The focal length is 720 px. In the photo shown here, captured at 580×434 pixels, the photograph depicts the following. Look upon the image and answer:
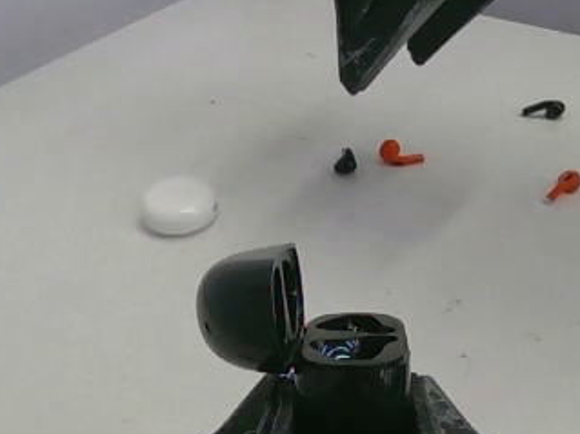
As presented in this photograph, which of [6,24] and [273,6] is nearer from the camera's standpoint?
[6,24]

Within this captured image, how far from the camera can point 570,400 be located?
33.3 centimetres

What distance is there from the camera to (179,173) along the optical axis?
0.526 meters

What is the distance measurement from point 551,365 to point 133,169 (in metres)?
0.326

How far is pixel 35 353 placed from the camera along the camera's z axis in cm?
39.0

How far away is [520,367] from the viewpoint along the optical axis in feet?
1.157

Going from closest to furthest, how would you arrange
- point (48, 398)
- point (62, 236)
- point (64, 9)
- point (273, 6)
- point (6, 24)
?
point (48, 398)
point (62, 236)
point (6, 24)
point (64, 9)
point (273, 6)

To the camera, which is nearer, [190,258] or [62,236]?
[190,258]

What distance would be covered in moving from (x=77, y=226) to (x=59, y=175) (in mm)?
68

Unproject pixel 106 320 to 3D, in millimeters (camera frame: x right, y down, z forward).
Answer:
(-103, 59, 407)

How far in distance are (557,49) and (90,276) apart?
46.4 centimetres

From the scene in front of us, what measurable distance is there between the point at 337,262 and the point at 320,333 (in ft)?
0.999

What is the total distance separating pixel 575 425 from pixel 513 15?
534 millimetres

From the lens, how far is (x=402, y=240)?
44.5 cm

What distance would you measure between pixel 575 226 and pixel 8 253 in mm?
360

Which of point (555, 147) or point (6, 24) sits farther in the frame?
point (6, 24)

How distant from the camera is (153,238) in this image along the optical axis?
18.32 inches

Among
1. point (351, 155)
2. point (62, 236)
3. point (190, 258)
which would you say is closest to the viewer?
point (190, 258)

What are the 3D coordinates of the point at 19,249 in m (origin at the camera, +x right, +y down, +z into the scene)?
(-0.170, 0.022, 0.467)

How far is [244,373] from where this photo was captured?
36.6 centimetres

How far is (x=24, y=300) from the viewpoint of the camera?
1.396ft

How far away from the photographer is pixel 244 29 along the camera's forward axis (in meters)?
0.733

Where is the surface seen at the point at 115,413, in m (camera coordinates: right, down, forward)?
(-0.086, 0.097, 0.352)
